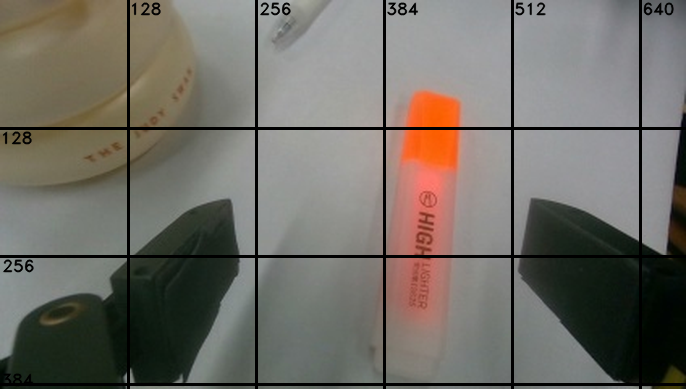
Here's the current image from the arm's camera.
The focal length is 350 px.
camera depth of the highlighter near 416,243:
5 inches.
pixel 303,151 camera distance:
6 inches.
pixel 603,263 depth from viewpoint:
3 inches.
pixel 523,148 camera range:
7 inches.
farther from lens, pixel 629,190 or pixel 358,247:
Pixel 629,190.
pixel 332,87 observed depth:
7 inches.
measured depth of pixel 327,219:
6 inches.
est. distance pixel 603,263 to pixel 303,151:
5 inches.
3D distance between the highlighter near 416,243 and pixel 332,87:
4 inches.
